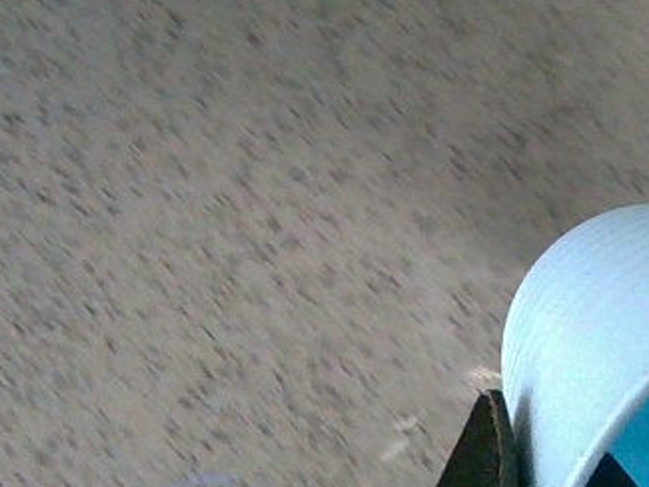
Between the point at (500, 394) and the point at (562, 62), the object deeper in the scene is the point at (562, 62).
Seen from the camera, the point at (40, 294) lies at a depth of 216 mm.
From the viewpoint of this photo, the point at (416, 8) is 212 mm away.
